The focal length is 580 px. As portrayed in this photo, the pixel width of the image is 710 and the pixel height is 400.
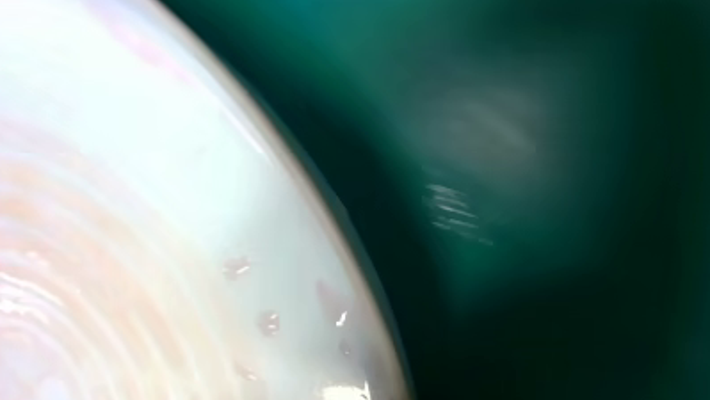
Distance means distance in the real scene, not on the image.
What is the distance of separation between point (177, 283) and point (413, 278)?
0.139ft

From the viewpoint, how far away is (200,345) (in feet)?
0.342

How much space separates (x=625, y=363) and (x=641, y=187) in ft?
0.086

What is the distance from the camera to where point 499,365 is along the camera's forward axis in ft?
0.287

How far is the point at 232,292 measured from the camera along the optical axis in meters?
0.100

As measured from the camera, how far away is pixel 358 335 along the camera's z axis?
9.4 centimetres

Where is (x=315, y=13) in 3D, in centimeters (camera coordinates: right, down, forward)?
(-0.5, -2.7, 8.8)

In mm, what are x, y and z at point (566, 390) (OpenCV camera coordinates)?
(33, 29, 84)

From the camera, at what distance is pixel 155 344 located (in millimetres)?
107

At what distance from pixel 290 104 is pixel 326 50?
10 mm

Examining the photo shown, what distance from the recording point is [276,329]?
9.9 centimetres

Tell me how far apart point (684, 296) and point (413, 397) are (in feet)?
0.148

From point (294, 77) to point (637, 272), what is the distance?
58mm

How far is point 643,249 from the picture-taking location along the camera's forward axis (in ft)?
0.250

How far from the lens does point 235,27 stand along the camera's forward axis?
0.308ft

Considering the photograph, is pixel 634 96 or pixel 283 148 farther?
pixel 283 148

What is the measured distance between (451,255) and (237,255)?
0.036 metres

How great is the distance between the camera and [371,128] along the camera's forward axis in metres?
0.088

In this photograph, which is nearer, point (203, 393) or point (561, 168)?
point (561, 168)

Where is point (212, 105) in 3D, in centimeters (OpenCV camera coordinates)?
(-2.2, -1.5, 9.6)

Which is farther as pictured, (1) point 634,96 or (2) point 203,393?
(2) point 203,393
